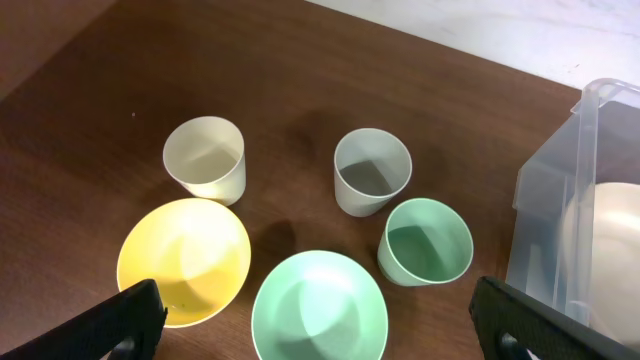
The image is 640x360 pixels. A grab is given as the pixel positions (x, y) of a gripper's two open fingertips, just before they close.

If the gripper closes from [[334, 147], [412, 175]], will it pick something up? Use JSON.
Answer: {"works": true}

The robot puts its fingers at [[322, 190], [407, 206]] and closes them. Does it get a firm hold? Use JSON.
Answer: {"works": false, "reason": "blocked"}

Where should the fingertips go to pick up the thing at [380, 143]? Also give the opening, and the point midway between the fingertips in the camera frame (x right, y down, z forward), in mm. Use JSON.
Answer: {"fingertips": [[328, 159], [409, 189]], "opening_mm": 90, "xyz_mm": [50, -7, 339]}

